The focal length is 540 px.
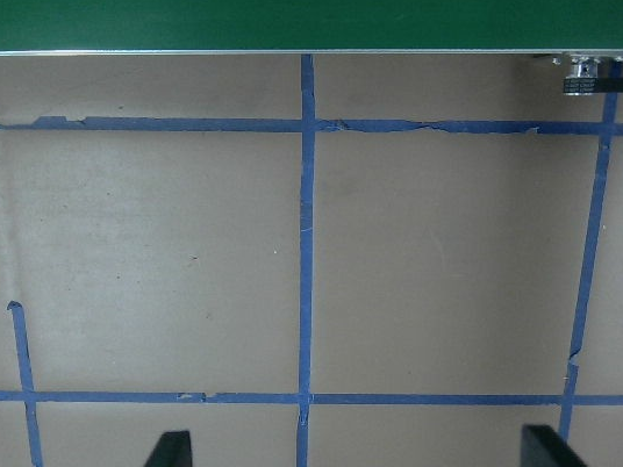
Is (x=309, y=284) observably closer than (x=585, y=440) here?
Yes

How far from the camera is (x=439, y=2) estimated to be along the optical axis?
345mm

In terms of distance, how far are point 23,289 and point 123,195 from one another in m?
0.123

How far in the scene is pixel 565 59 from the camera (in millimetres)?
420

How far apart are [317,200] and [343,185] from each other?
0.024 meters

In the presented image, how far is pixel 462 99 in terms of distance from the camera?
0.427 m

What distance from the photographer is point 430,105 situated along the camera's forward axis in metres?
0.428

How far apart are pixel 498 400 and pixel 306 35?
35.5 centimetres

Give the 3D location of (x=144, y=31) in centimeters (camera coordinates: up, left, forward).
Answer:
(12.8, 10.6, 34.6)

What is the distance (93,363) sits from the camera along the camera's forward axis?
1.562 feet

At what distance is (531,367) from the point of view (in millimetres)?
480

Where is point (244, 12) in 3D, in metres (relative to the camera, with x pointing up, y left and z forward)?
(0.140, 0.042, 0.345)

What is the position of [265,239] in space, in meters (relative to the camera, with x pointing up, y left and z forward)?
(-0.005, 0.038, 0.452)

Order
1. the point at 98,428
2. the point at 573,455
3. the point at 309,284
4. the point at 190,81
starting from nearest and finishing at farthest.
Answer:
the point at 573,455, the point at 190,81, the point at 309,284, the point at 98,428

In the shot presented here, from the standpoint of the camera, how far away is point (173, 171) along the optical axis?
43.9cm

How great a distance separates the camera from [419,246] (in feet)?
1.491

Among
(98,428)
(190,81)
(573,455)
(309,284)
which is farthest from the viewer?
(98,428)

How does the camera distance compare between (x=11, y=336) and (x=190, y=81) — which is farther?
(x=11, y=336)

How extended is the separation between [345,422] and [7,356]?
0.307 meters

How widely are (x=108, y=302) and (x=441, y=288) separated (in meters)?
0.285

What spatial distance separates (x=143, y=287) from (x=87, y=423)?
14.4 centimetres

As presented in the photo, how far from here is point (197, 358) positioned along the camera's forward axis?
0.476 meters

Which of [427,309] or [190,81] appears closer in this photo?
[190,81]
